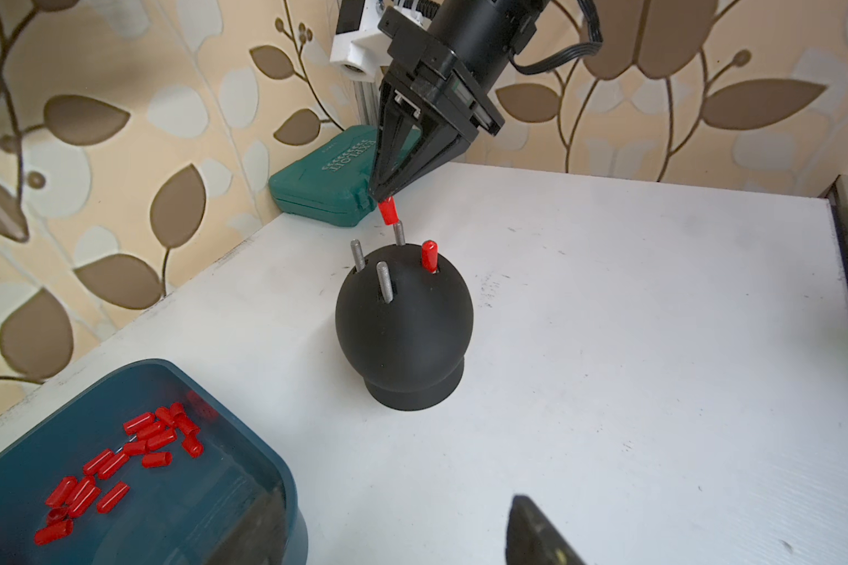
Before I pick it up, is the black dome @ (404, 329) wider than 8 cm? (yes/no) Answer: yes
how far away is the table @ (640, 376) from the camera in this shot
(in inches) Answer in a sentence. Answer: The z-distance from the camera to the table @ (640, 376) is 12.2 in.
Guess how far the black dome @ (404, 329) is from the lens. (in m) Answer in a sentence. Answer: The distance from the camera to the black dome @ (404, 329) is 0.264 m.
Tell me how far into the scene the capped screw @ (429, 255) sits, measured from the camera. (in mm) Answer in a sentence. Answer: The estimated depth of the capped screw @ (429, 255) from the camera is 274 mm.
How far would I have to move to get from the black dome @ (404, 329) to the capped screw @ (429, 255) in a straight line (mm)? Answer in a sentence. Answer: Measured in 3D, the distance from the black dome @ (404, 329) to the capped screw @ (429, 255) is 55 mm.
